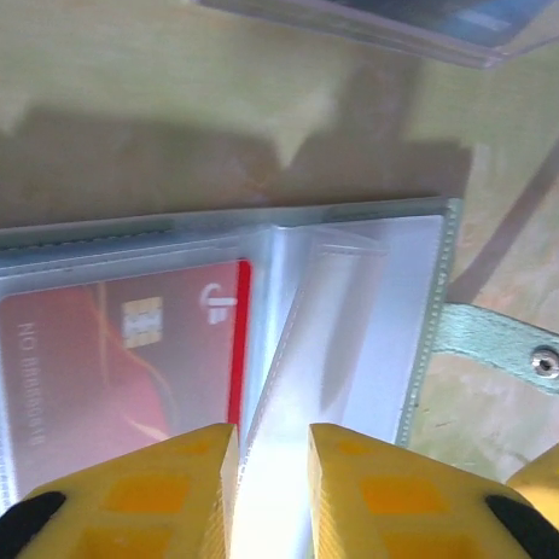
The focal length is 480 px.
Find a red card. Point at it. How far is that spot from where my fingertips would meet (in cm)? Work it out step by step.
Where the fingertips would meet: at (272, 417), depth: about 9.5 cm
Red card: at (117, 366), depth: about 10.1 cm
Forward = object depth - fingertip depth = 10.1 - 9.5 = 0.6 cm
Right of the fingertips: about -3.3 cm
Down from the fingertips: about -0.9 cm
Straight-line distance = sqrt(forward^2 + right^2 + down^2) = sqrt(0.6^2 + (-3.3)^2 + (-0.9)^2) = 3.5 cm
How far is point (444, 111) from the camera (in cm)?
14.6
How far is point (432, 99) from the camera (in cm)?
14.2
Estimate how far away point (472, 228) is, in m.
0.176
